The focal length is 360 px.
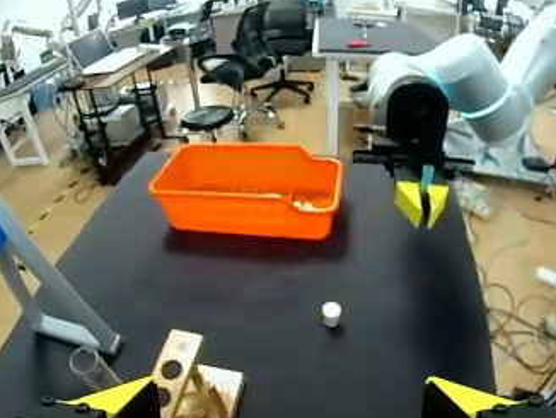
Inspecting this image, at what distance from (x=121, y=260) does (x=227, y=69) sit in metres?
1.829

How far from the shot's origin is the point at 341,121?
91.23 inches

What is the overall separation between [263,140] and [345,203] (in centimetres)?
191.5

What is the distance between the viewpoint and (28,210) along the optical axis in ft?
7.053

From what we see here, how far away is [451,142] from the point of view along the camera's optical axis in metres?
2.135

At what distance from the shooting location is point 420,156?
368 millimetres

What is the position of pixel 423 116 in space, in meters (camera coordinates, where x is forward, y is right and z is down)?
(0.359, 0.154, -0.102)

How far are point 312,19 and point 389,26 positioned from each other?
3.932 ft

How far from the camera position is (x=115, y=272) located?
1.738 feet

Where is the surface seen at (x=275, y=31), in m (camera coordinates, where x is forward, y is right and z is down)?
(2.990, -0.033, -1.605)

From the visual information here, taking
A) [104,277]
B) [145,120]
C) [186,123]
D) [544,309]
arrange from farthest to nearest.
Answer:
[145,120] → [186,123] → [544,309] → [104,277]

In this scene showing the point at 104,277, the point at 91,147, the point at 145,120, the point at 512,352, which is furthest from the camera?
the point at 145,120

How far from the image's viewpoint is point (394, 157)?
37.4 centimetres

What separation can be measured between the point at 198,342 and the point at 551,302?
5.276 feet

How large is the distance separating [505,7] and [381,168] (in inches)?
199.81

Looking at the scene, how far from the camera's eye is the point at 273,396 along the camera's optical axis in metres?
0.359

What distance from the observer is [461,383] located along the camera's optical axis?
0.345m

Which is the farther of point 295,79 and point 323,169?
point 295,79

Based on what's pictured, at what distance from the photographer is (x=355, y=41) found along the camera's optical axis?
173.8cm

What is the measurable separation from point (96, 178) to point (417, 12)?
417.4 cm

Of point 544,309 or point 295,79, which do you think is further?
point 295,79

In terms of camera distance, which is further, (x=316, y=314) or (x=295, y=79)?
(x=295, y=79)

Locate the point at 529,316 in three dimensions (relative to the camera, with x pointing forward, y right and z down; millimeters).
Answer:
(1209, 1060, 422)
